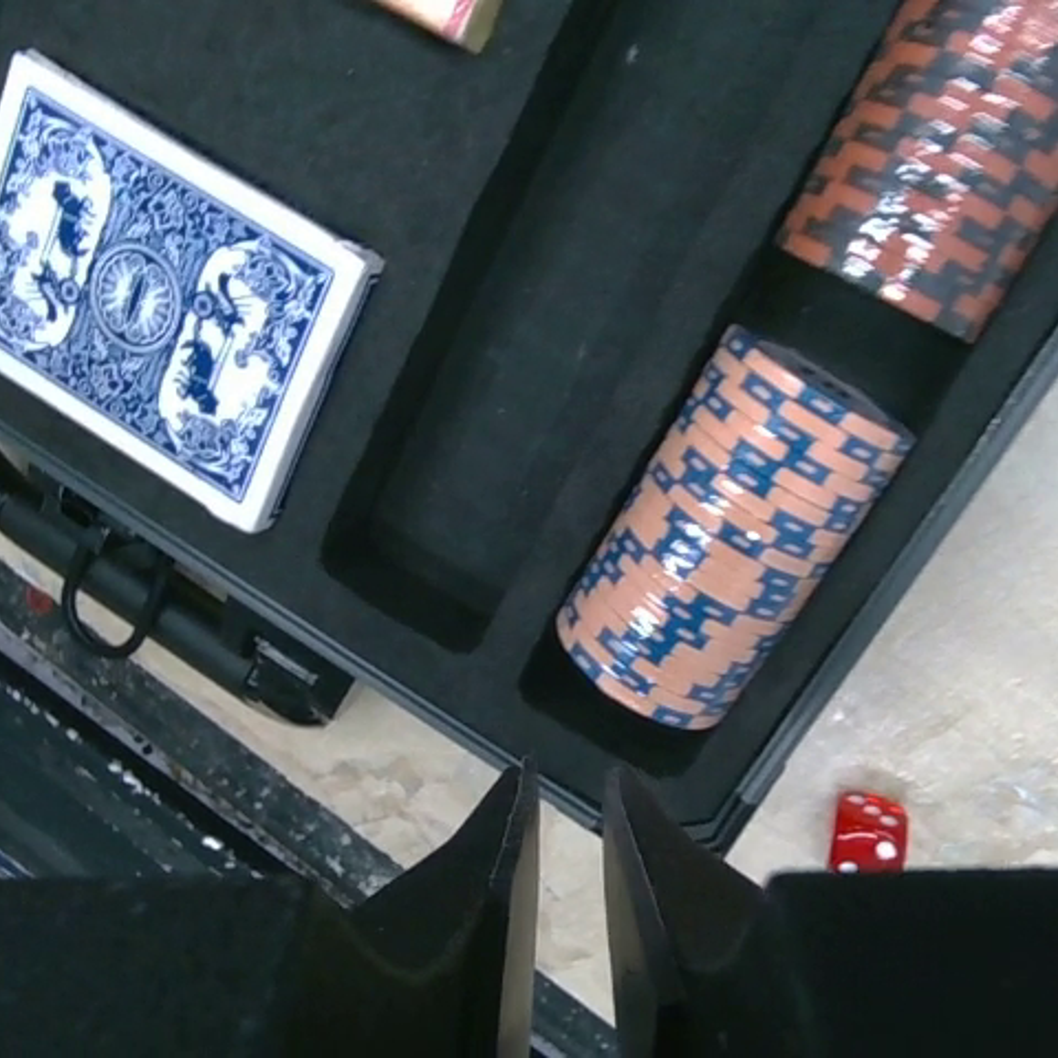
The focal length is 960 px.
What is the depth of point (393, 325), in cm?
19.3
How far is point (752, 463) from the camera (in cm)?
16.5
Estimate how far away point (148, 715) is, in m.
0.307
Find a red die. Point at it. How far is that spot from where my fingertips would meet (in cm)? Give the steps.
Where the fingertips would meet: at (570, 777), depth ≈ 14.6 cm
Red die: at (869, 821), depth ≈ 23.8 cm
Forward = object depth - fingertip depth = 23.8 - 14.6 = 9.2 cm
Right of the fingertips ≈ 7.3 cm
Down from the fingertips ≈ 3.4 cm
Straight-line distance = sqrt(forward^2 + right^2 + down^2) = sqrt(9.2^2 + 7.3^2 + 3.4^2) = 12.2 cm
